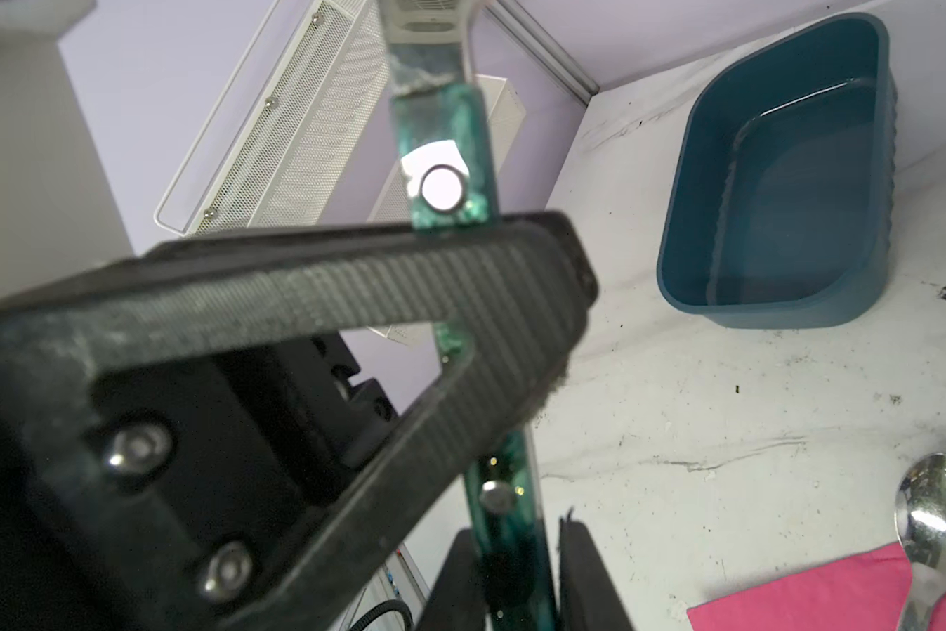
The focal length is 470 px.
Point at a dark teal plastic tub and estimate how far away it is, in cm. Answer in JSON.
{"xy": [775, 242], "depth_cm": 41.3}
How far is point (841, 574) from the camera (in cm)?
28.7
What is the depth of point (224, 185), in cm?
54.4
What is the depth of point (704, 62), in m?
0.596
